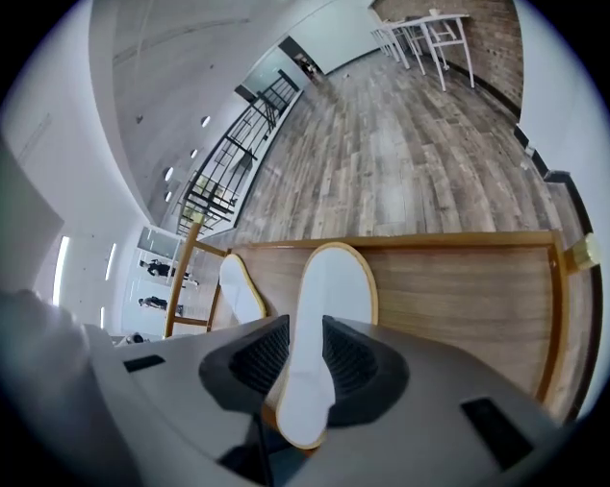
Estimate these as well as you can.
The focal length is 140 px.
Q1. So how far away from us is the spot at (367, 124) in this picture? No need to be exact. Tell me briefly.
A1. 1.23 meters from the camera.

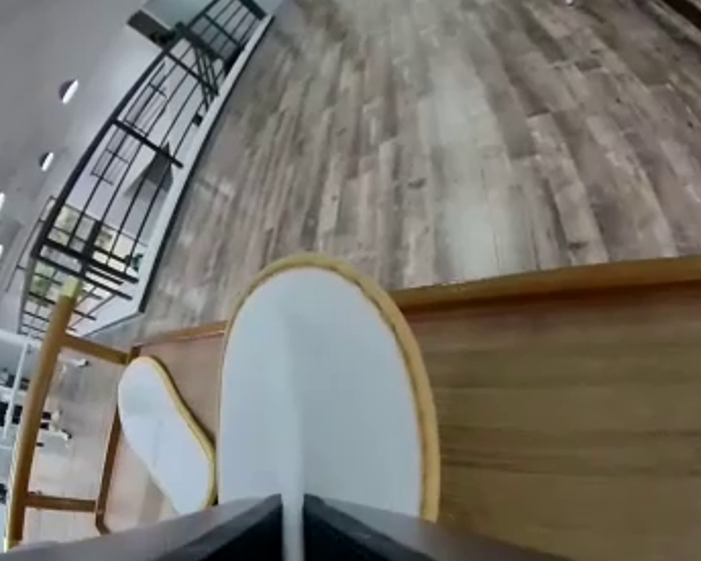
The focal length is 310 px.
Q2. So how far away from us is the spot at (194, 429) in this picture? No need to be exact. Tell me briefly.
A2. 0.23 meters from the camera.

